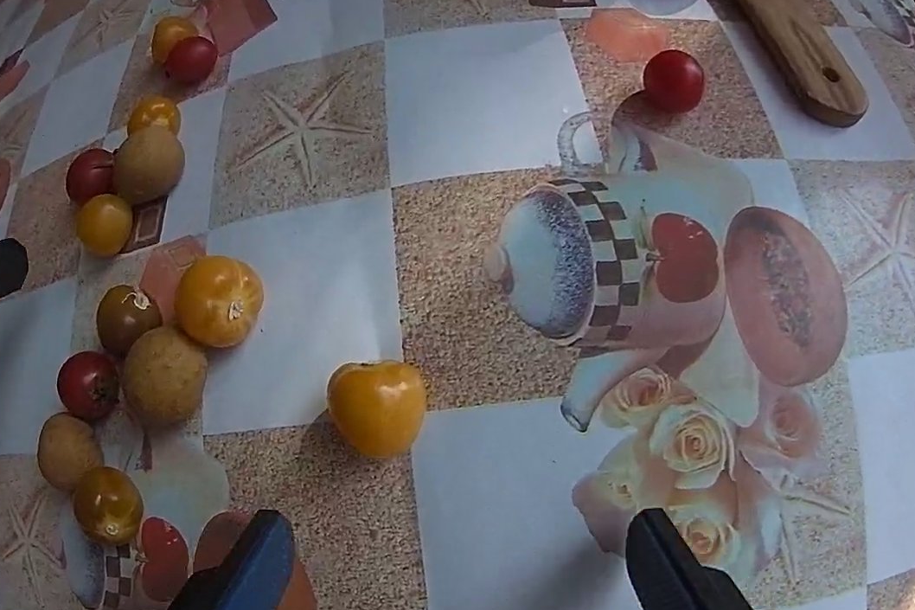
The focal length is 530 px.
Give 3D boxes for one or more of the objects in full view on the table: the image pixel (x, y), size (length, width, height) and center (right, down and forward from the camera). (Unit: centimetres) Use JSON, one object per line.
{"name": "yellow tomato", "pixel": [379, 408], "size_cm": [2.3, 2.1, 2.0], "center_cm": [-1.8, 2.6, 12.5]}
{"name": "small brown potato", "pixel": [163, 373], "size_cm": [2.7, 2.1, 2.3], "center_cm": [-8.0, 2.0, 13.3]}
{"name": "yellow tomato", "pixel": [219, 299], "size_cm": [2.4, 2.0, 2.1], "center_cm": [-6.4, -0.1, 13.9]}
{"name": "small brown potato", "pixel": [68, 448], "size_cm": [2.4, 1.9, 2.1], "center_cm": [-12.0, 4.2, 13.2]}
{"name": "red cherry tomato", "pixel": [674, 81], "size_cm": [1.7, 1.7, 1.7], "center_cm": [6.5, -6.9, 14.6]}

